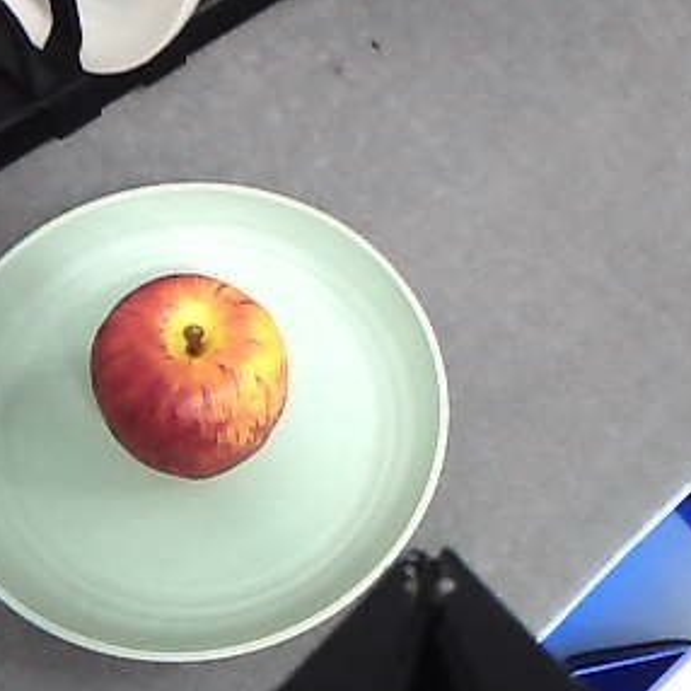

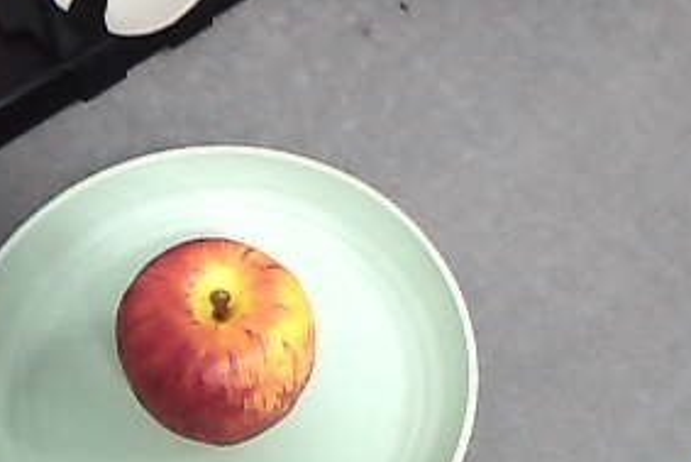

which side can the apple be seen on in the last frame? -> left
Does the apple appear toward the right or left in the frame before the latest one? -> left
